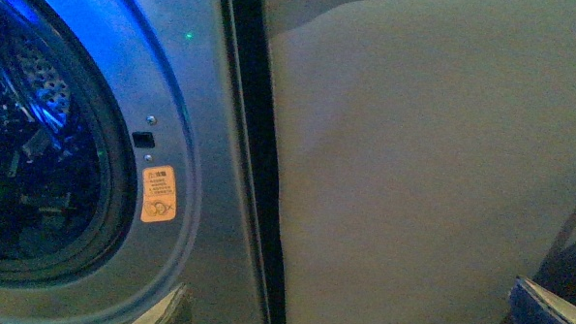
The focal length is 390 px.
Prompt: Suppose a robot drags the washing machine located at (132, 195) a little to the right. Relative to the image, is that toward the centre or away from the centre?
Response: toward the centre

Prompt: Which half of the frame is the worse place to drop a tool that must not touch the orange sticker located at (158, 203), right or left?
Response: left

